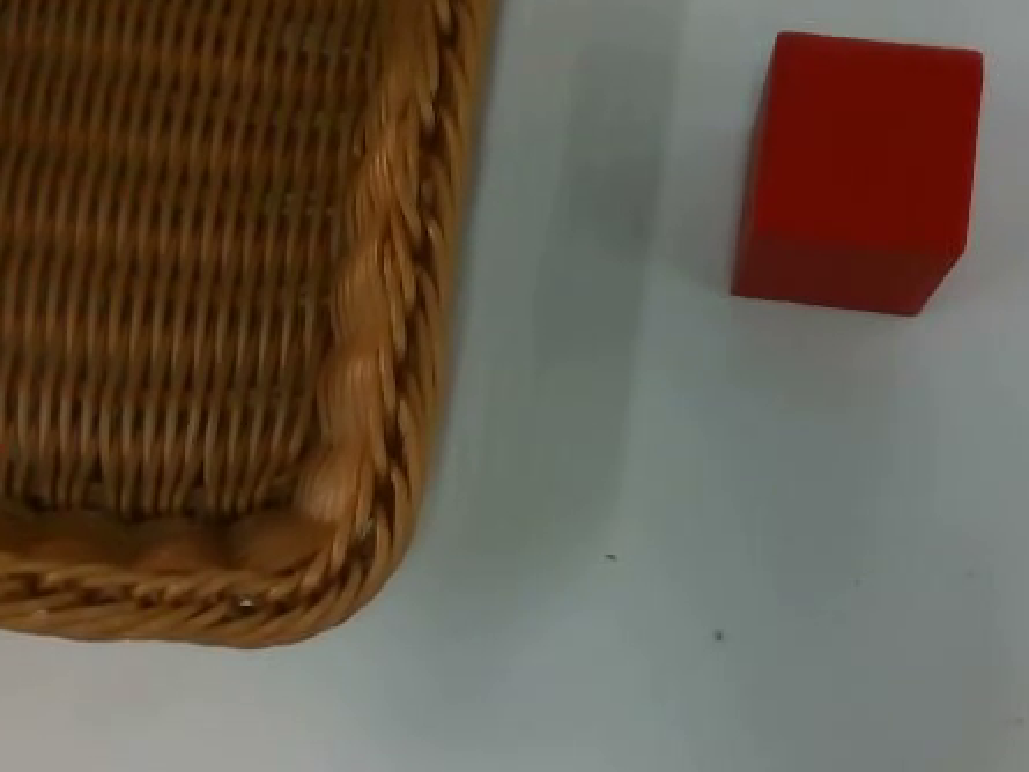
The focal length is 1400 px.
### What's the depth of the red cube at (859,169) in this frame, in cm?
33.2 cm.

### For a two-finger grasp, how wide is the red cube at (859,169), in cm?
5.1 cm.

